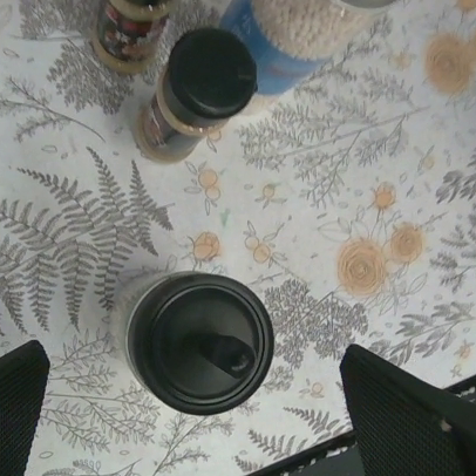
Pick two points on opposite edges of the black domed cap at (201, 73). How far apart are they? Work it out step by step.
Physical size ≈ 4.0 cm
Endpoints: (168, 73), (256, 73)
Size in the image = 256 - 168 = 88 px
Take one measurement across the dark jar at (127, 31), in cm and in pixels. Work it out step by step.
Physical size ≈ 3.6 cm
Endpoints: (97, 25), (159, 39)
Size in the image = sqrt((159 - 97)^2 + (39 - 25)^2) = 64 px
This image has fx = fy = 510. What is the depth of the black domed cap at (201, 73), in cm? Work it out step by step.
Distance = focal length * physical size / size in the image = 510 * 4.0 / 88 = 23.2 cm
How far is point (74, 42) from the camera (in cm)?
30.6
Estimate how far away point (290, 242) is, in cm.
34.6
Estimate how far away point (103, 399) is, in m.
0.313
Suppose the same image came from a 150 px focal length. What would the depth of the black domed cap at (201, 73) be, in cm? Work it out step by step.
Distance = focal length * physical size / size in the image = 150 * 4.0 / 88 = 6.8 cm
